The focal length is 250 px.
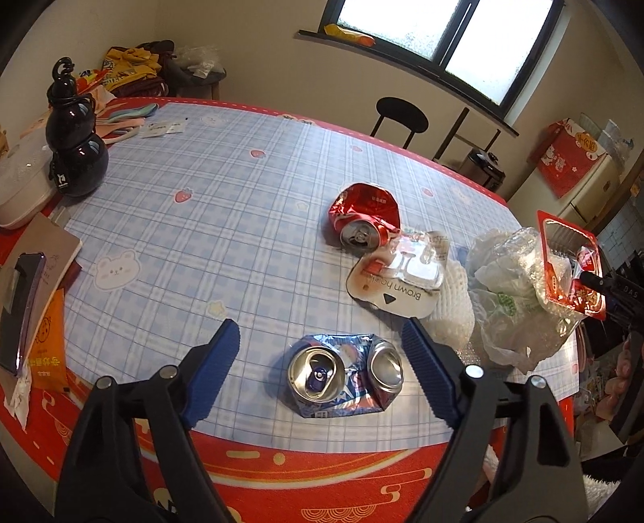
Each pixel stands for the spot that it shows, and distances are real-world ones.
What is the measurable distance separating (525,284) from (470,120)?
148.0 cm

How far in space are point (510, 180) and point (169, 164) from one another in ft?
7.343

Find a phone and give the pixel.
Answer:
(24, 278)

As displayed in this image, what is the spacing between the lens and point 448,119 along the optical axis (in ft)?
3.980

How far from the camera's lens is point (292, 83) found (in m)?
1.029

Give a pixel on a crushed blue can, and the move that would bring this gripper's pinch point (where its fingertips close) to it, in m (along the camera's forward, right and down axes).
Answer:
(344,376), offset (0.072, 0.020, 0.071)

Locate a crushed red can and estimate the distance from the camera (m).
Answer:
[364,219], 0.289 m

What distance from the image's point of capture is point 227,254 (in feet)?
0.894

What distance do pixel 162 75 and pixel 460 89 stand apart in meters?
1.628

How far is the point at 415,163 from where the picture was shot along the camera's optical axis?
1.853 feet

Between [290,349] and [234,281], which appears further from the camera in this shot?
[234,281]

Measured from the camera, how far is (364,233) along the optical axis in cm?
30.1

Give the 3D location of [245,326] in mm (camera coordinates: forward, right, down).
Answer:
(231, -76, 68)

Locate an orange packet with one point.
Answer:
(48,350)

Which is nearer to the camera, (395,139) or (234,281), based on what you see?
(234,281)

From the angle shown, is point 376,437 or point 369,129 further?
point 369,129

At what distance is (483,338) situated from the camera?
26.0 cm

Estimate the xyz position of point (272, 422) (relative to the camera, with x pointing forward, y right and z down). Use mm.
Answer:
(185, -45, 148)

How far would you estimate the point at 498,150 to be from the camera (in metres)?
1.349

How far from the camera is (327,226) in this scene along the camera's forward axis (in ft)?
1.124

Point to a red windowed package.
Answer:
(572, 262)

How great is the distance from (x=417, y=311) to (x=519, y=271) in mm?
168

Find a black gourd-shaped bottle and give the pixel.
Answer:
[75, 157]
